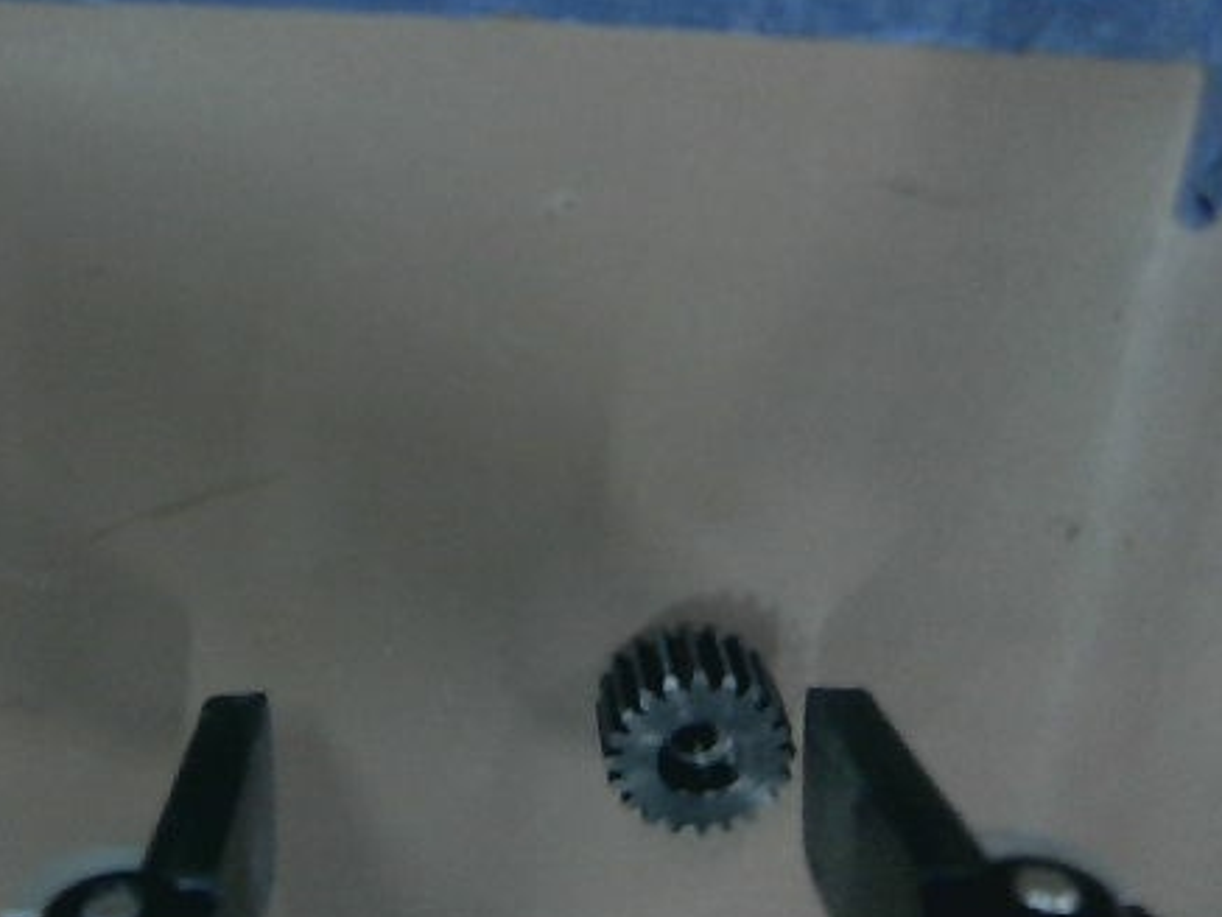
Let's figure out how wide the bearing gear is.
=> 0.021m
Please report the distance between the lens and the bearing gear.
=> 0.150m
